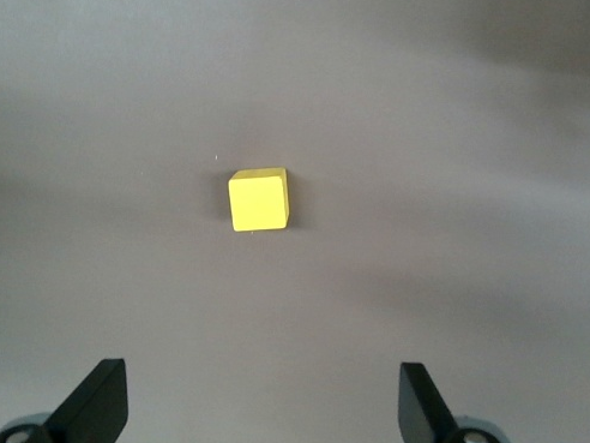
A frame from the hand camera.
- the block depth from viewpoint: 42.3 cm
